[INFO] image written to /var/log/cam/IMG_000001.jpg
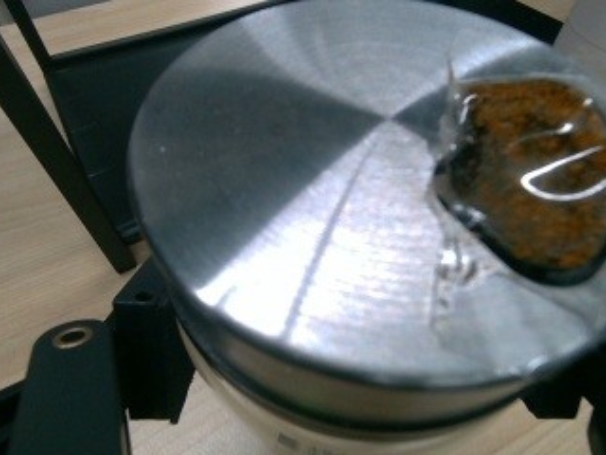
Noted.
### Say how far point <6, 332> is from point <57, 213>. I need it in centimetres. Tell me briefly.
Around 7.4 centimeters.

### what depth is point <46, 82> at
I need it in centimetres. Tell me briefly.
It's 31.1 centimeters away.

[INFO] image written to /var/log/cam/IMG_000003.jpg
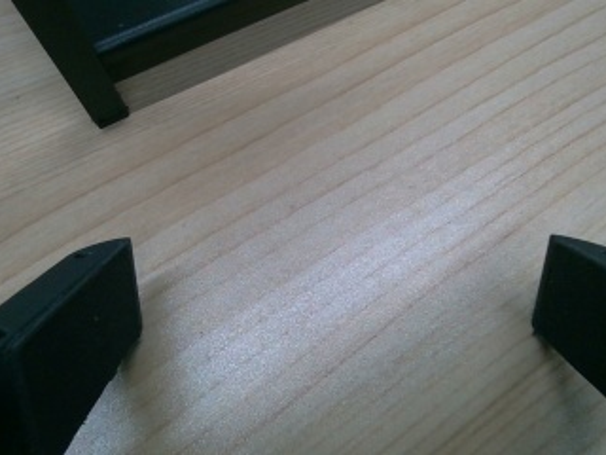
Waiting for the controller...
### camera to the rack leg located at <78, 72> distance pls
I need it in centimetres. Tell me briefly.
Its depth is about 10.4 centimeters.

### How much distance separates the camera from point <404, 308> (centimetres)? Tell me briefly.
The depth is 9.8 centimeters.

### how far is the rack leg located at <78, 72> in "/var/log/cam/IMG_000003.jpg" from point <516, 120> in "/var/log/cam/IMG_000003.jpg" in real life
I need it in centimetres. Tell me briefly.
Around 12.3 centimeters, point to point.

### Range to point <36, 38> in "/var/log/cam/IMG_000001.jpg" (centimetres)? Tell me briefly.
The camera is 30.2 centimeters from point <36, 38> in "/var/log/cam/IMG_000001.jpg".

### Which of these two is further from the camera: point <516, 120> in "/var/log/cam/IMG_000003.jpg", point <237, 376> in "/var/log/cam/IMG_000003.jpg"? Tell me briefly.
The farther one is point <516, 120> in "/var/log/cam/IMG_000003.jpg".

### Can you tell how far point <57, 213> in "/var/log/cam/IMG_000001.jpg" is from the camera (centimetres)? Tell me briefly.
I'd say 24.6 centimeters.

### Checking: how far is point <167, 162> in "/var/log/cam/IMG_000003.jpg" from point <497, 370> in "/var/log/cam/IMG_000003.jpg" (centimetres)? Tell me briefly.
~9.8 centimeters

